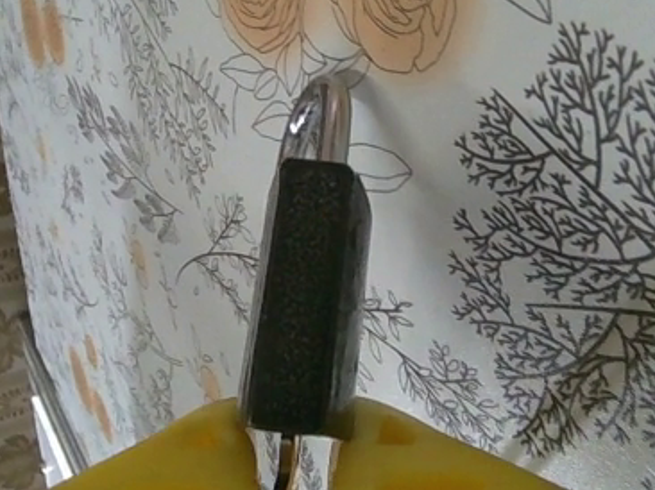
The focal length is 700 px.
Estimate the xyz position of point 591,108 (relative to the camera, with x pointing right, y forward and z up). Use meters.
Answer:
(0.030, 0.079, 0.015)

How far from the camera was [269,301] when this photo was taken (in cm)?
7.4

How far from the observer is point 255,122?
14.7cm

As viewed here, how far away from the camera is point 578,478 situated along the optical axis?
0.097 metres

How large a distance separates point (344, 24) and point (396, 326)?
5.2cm

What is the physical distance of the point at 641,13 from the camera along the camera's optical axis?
7.1 centimetres

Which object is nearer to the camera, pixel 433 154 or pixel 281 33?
pixel 433 154

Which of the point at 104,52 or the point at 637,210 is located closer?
the point at 637,210

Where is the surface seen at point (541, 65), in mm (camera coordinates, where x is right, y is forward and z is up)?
(25, 83, 21)

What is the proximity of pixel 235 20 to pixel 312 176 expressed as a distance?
0.260ft

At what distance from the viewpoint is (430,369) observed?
11.8 centimetres

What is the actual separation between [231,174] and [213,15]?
0.121 feet

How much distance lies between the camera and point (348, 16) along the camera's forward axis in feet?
0.363

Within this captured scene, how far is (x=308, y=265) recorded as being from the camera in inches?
2.93

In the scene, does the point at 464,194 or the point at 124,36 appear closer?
the point at 464,194

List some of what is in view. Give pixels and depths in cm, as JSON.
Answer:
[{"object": "key", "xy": [306, 285], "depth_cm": 7.4}]

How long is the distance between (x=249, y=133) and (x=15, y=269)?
506 mm

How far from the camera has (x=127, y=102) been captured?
0.213 meters
